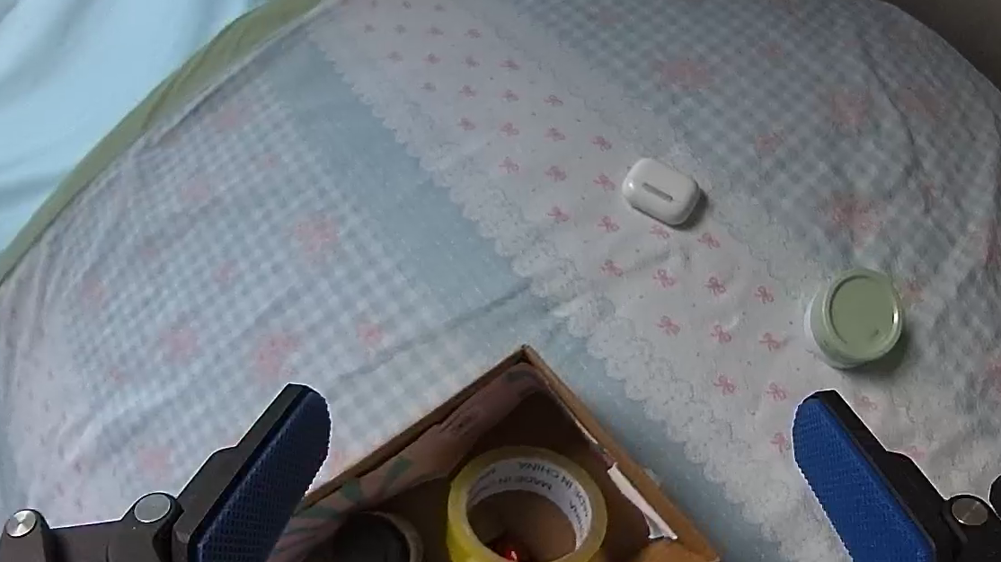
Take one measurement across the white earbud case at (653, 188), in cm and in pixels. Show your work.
True span ≈ 6.4 cm
Edge pixels: (626, 175), (699, 211)
Span in the image = √((699 − 626)² + (211 − 175)²) = 81 px
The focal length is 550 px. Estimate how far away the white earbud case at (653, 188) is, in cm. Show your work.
Distance = focal length × true span / span in the image = 550 × 6.4 / 81 = 43.5 cm
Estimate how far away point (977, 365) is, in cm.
34.7
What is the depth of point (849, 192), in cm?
42.6
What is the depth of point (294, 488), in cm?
9.1
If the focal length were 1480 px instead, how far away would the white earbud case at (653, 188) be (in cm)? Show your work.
Distance = focal length × true span / span in the image = 1480 × 6.4 / 81 = 116.9 cm
